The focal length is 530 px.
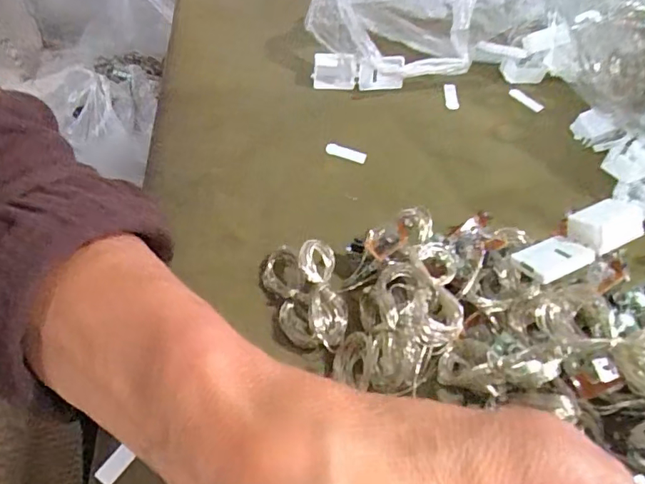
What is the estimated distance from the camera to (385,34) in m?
0.334

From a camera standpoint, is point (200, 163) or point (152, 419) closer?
point (152, 419)

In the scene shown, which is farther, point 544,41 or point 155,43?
point 155,43

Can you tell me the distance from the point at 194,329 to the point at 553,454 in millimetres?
90

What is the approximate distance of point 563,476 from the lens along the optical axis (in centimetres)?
11.2

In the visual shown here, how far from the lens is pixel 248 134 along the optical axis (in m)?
0.298

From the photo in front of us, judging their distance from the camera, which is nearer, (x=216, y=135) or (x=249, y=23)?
(x=216, y=135)

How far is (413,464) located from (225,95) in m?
0.254

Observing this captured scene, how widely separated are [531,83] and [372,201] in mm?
150

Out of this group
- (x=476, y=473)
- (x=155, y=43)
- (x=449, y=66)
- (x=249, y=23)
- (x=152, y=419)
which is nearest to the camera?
(x=476, y=473)

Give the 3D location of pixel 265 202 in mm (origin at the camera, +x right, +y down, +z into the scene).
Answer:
(-30, -21, 274)

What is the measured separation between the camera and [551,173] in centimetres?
30.0

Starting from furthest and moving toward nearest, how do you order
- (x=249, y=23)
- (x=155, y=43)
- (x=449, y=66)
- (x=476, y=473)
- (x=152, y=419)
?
(x=155, y=43) → (x=249, y=23) → (x=449, y=66) → (x=152, y=419) → (x=476, y=473)

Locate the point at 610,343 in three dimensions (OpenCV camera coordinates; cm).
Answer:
(10.1, 3.6, 18.9)

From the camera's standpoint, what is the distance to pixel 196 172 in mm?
280

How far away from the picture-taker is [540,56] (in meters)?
0.333

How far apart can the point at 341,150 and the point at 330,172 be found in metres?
0.016

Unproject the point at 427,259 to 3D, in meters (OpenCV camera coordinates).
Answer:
(0.043, 0.007, 0.221)

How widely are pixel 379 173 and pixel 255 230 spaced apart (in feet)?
0.252

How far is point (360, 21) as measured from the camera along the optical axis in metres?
0.333

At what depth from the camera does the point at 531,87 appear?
1.123 feet

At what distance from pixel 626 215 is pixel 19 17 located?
134.6cm

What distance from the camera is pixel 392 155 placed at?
296 mm
